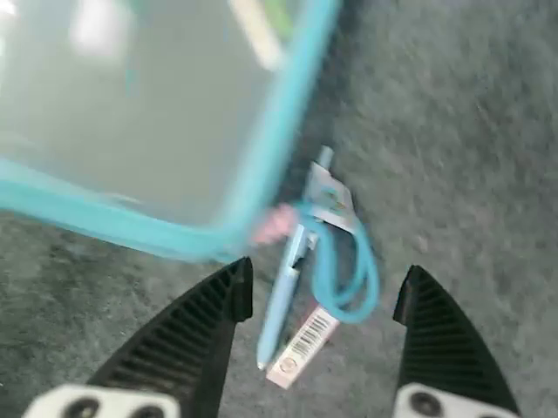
nearer to lens (the pouch near x=131, y=113 / the barcode label near x=300, y=343): pouch
the barcode label near x=300, y=343–the spot at x=184, y=281 distance (cm): 8.2
true distance the pouch near x=131, y=113 to the spot at x=35, y=104 (cm): 5.0
distance from camera to the spot at x=487, y=272 (cm): 23.8
the spot at x=281, y=205 depth value (cm): 22.5
spatial distance the spot at x=268, y=321 to the spot at x=281, y=205 (cm): 7.4
